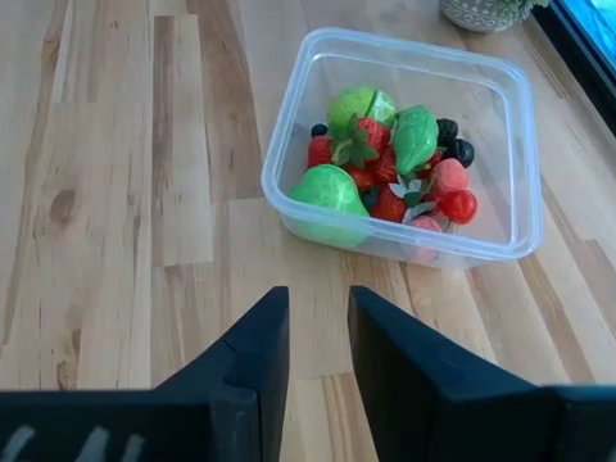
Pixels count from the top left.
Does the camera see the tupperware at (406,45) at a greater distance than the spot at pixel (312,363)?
yes
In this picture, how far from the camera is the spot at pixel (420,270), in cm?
~30.4cm
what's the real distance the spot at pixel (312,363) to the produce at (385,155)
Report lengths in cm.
~15.3cm
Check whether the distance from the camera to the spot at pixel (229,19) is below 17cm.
no
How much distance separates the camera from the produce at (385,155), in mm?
~304mm
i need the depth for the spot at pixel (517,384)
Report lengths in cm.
~6.3cm
